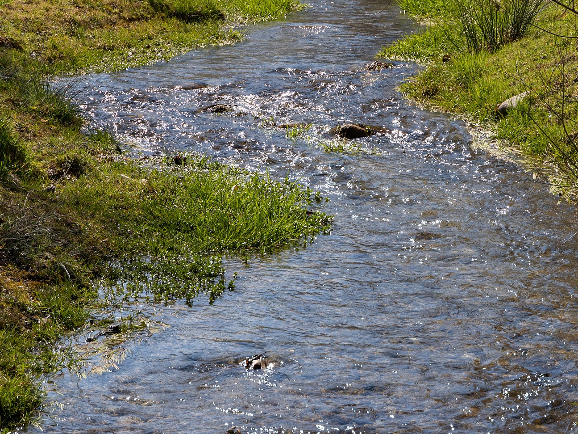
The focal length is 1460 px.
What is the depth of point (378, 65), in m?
21.812
